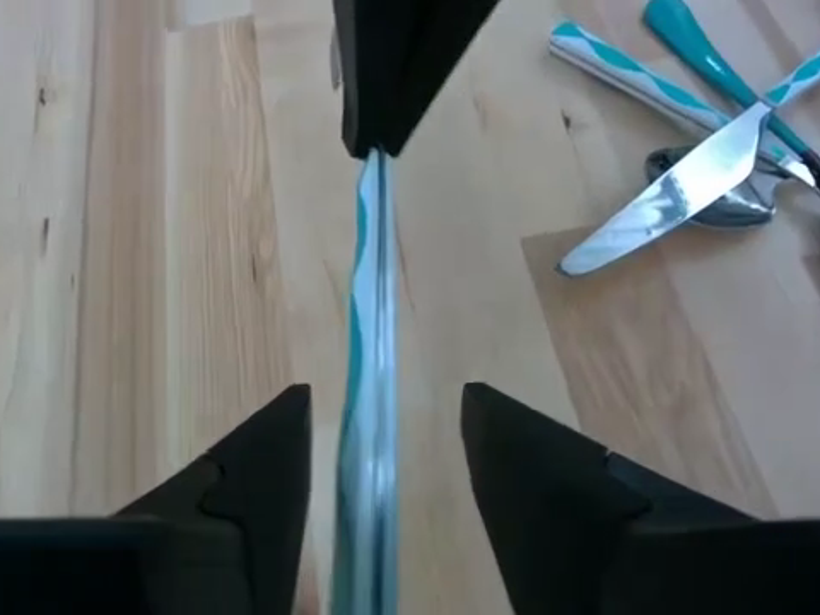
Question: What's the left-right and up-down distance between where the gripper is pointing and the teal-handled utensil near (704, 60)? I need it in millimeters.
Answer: 139 right, 76 up

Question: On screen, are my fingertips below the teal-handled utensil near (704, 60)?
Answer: yes

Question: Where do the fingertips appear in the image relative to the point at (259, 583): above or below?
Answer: above

